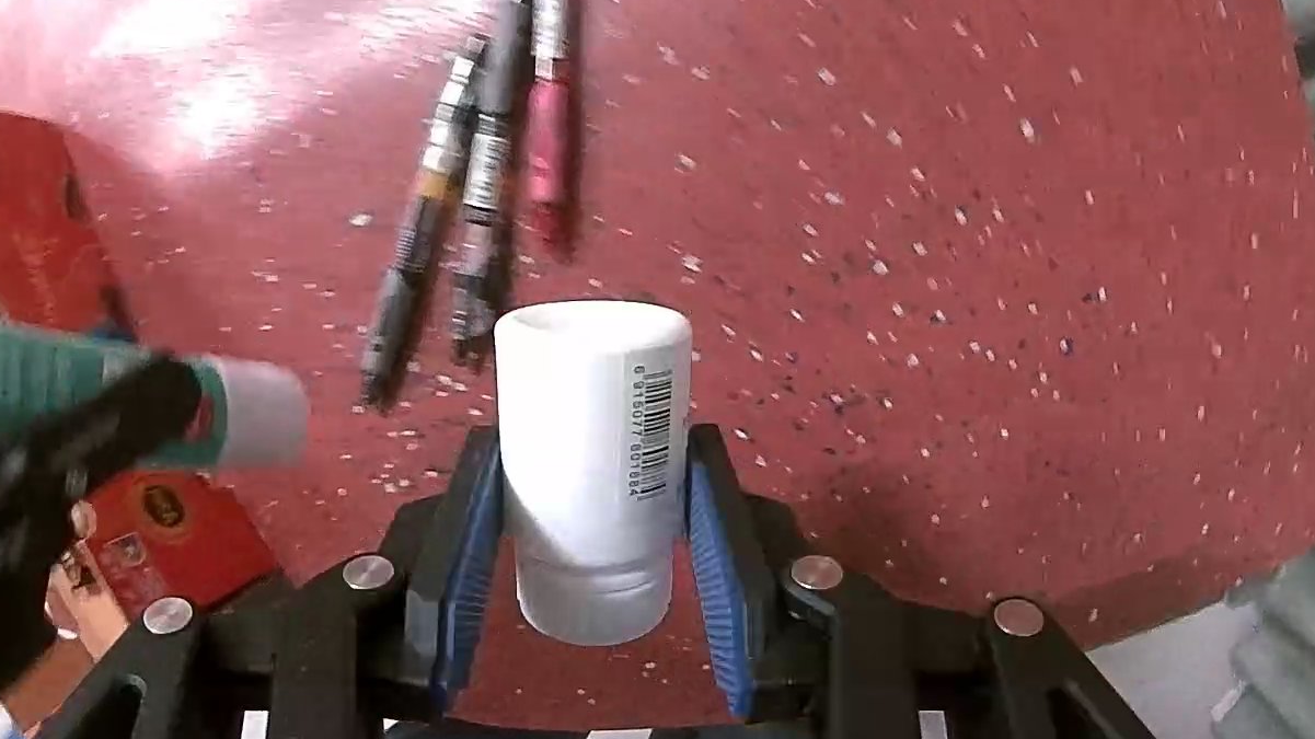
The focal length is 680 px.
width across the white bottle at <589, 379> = 3.3 centimetres
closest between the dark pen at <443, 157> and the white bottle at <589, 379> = the white bottle
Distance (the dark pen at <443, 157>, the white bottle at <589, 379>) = 16.6 centimetres
